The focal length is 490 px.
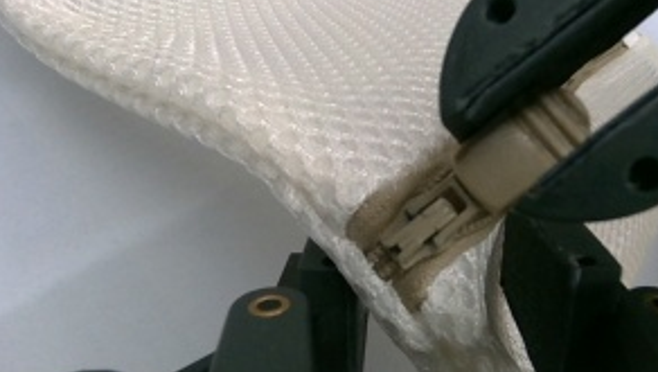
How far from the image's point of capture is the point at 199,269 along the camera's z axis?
0.113 m

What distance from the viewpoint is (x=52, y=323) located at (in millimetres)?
98

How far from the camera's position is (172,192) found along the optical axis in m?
0.120

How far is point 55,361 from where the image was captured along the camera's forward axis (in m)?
0.095

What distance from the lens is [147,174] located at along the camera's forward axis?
120 mm

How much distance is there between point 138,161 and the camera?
0.396 ft

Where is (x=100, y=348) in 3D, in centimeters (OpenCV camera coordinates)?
(-4.3, 3.1, 9.8)

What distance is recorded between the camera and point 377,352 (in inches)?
4.61

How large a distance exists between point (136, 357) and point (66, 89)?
0.066m

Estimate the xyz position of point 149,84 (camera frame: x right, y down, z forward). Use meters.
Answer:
(-0.031, -0.018, 0.092)

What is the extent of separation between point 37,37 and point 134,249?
45mm

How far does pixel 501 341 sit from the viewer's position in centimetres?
7.6

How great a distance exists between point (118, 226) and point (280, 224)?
3.5 cm

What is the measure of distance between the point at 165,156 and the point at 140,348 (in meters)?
0.046

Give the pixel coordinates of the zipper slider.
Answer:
(440, 224)

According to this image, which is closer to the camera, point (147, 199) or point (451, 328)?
point (451, 328)

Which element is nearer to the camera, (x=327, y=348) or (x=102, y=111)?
(x=327, y=348)
